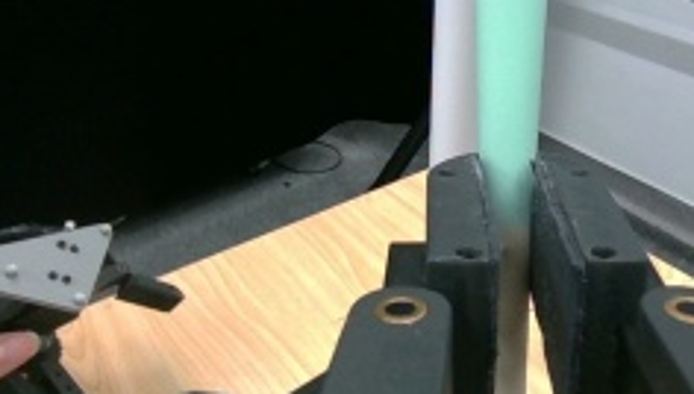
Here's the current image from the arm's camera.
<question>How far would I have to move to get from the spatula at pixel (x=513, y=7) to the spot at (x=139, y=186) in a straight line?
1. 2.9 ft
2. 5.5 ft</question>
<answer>2. 5.5 ft</answer>
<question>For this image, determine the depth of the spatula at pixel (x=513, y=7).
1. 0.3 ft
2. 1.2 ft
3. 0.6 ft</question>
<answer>1. 0.3 ft</answer>
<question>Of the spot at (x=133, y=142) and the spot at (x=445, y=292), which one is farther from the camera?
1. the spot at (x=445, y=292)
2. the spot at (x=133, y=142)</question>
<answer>2. the spot at (x=133, y=142)</answer>
